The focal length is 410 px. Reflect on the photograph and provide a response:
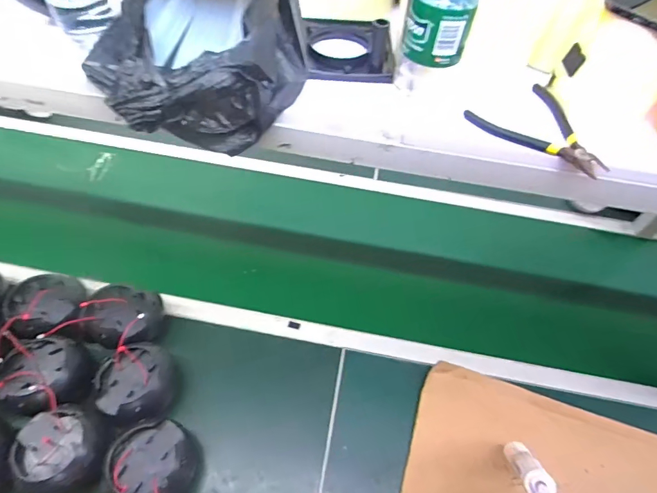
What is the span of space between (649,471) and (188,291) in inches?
43.92

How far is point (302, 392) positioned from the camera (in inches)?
32.04

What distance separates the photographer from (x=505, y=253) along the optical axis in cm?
108.5

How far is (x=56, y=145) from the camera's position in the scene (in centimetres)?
119.2

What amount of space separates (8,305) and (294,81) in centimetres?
68.2

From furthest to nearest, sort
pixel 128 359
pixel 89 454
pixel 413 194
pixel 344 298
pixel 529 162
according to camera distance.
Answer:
pixel 413 194
pixel 344 298
pixel 128 359
pixel 89 454
pixel 529 162

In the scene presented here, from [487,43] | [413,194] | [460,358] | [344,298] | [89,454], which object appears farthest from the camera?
[413,194]

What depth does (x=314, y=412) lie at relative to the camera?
804mm

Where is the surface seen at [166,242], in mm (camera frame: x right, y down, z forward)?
(-473, -10, 1199)

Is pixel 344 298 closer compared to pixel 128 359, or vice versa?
pixel 128 359

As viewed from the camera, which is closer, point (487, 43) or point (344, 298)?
point (487, 43)

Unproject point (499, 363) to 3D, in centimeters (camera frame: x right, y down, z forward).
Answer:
(33.0, 22.6, 78.9)

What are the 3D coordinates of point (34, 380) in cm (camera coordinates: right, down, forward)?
(-47.8, 21.8, 66.6)

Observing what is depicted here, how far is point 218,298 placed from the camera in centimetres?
122.6

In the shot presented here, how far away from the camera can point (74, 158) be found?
1.217 m

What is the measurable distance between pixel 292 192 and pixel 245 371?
20.77 inches

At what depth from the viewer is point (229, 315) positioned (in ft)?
2.750

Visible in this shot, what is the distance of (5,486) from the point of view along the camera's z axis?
0.614m

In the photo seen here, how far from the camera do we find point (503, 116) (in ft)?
1.704

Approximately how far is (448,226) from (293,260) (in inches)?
16.77

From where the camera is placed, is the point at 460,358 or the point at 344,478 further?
the point at 460,358

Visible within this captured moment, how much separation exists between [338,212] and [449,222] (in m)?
0.297

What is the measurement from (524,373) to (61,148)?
133.8cm
